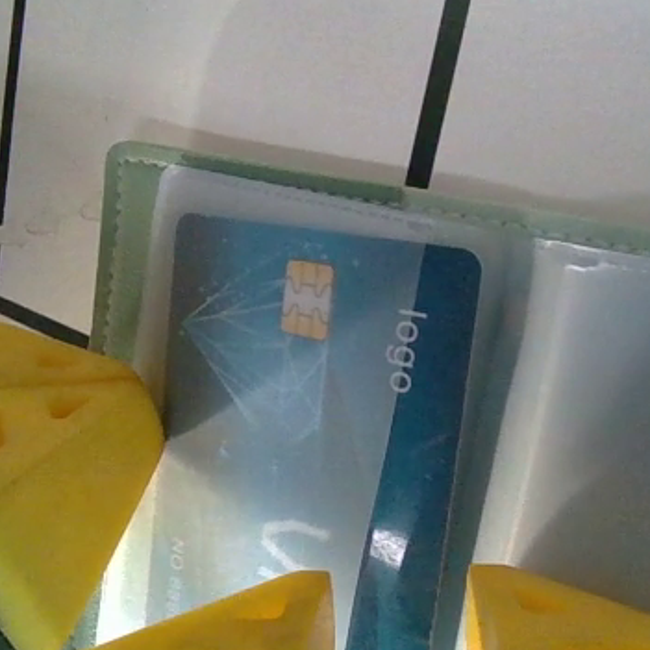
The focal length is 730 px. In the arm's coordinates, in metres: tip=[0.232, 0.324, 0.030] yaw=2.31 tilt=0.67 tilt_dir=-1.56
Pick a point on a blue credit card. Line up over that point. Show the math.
Blue credit card: at (321, 343)
Going straight down, the gripper lands at: (429, 584)
Error right in the picture ≈ -0.017 m
Error up in the picture ≈ 0.033 m
Picture right, in the arm's axes = (cos(yaw), sin(yaw)) = (cos(2.31), sin(2.31)) = (-0.674, 0.739)
Picture up, in the arm's axes = (-sin(yaw), cos(yaw)) = (-0.739, -0.674)
Move = error right × picture right + error up × picture up = -0.017 × (-0.674, 0.739) + 0.033 × (-0.739, -0.674) = (-0.013, -0.035) m
New position = tip + move = (0.232, 0.324) + (-0.013, -0.035) = (0.219, 0.289) m
Length of the move = √((-0.013)² + (-0.035)²) = 0.037 m
Lined up before moving (within 0.02 m)? 0.037 ≥ 0.02, so no
